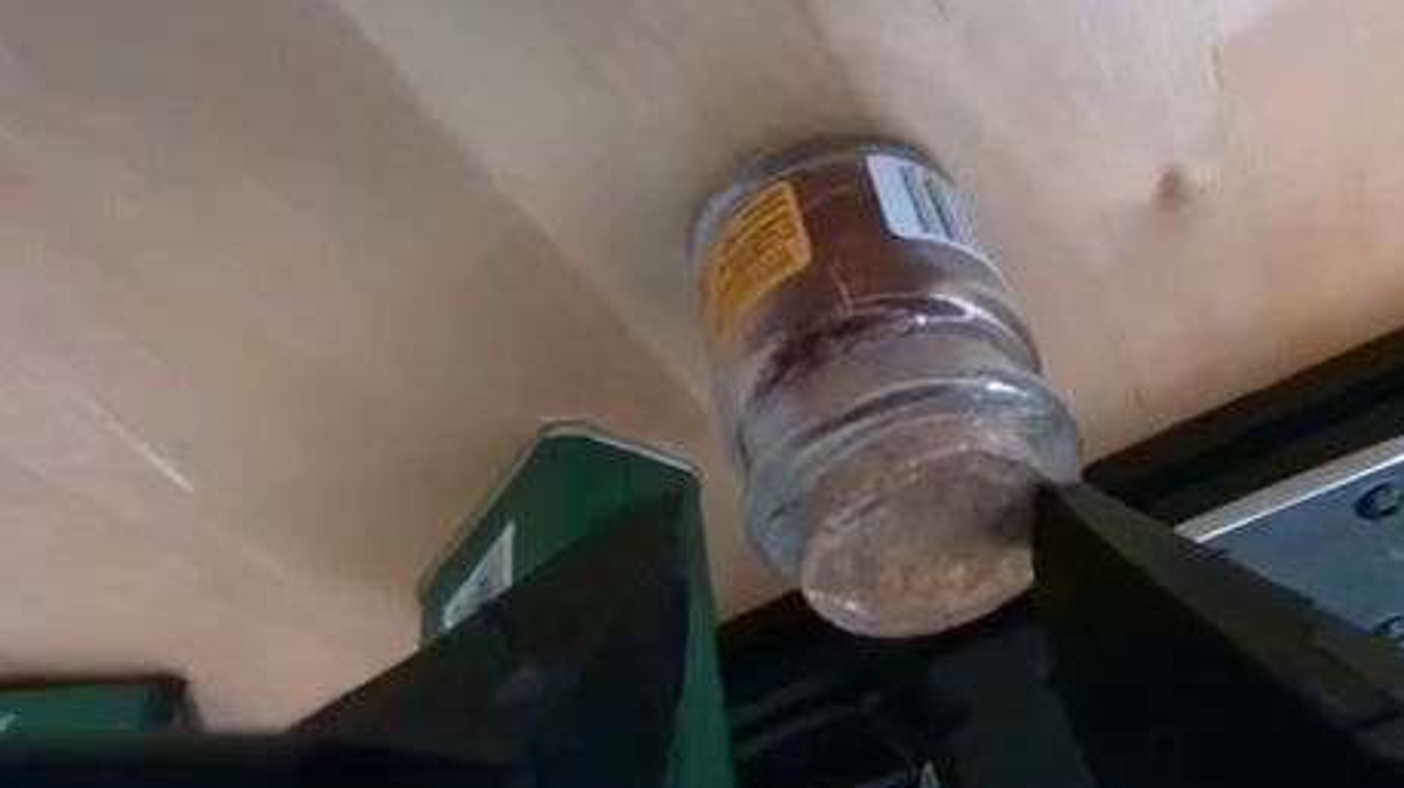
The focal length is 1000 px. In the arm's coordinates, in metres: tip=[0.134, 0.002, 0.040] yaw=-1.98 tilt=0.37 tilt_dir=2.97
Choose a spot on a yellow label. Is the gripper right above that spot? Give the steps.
Yellow label: pixel (758, 259)
Spot straight below the gripper: (873, 522)
Offset right in the image ≈ -0.010 m
Offset up in the image ≈ 0.012 m
Image right, in the arm's axes = (cos(yaw), sin(yaw)) = (cos(-1.98), sin(-1.98)) = (-0.398, -0.917)
Image up, in the arm's axes = (-sin(yaw), cos(yaw)) = (0.917, -0.398)
Move = offset right · image right + offset up · image up = -0.010 · (-0.398, -0.917) + 0.012 · (0.917, -0.398) = (0.015, 0.004) m
Goal = tip + move = (0.134, 0.002) + (0.015, 0.004) = (0.149, 0.006) m
Length of the move = √(0.015² + 0.004²) = 0.016 m
Lined up (within 0.02 m)? 0.016 < 0.02, so yes
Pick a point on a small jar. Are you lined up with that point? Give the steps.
Small jar: pixel (893, 418)
Spot straight below the gripper: (873, 522)
Offset right in the image ≈ 0.002 m
Offset up in the image ≈ 0.013 m
Image right, in the arm's axes = (cos(yaw), sin(yaw)) = (cos(-1.98), sin(-1.98)) = (-0.398, -0.917)
Image up, in the arm's axes = (-sin(yaw), cos(yaw)) = (0.917, -0.398)
Move = offset right · image right + offset up · image up = 0.002 · (-0.398, -0.917) + 0.013 · (0.917, -0.398) = (0.011, -0.007) m
Goal = tip + move = (0.134, 0.002) + (0.011, -0.007) = (0.145, -0.005) m
Length of the move = √(0.011² + (-0.007)²) = 0.013 m
Lined up (within 0.02 m)? 0.013 < 0.02, so yes
